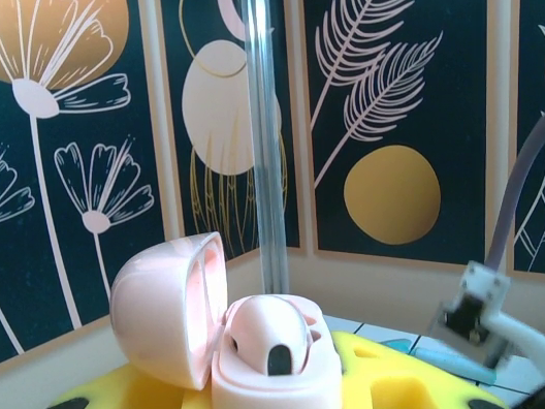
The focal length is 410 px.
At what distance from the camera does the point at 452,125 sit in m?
0.66

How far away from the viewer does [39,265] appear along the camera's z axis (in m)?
0.49

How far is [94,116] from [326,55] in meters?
0.43

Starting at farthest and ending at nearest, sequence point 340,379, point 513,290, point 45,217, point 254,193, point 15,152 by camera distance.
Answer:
point 254,193 > point 513,290 > point 45,217 > point 15,152 > point 340,379

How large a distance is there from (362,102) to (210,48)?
291 mm

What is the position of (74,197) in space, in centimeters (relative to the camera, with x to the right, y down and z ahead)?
(-25.8, -0.9, 53.0)

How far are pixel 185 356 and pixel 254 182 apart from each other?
0.80 m

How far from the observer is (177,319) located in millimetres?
59

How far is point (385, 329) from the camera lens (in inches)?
27.76

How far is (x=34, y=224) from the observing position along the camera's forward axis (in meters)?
0.49

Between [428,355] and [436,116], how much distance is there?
374 mm

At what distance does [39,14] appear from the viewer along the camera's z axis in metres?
0.48

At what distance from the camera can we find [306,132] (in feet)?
2.65

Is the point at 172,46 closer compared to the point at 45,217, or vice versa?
the point at 45,217

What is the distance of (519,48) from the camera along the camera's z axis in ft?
1.93

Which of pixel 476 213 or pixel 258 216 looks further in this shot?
pixel 258 216

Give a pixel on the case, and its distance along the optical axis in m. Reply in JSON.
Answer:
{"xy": [276, 388], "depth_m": 0.055}

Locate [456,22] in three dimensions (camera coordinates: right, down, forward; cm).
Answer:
(28.5, -28.2, 62.7)
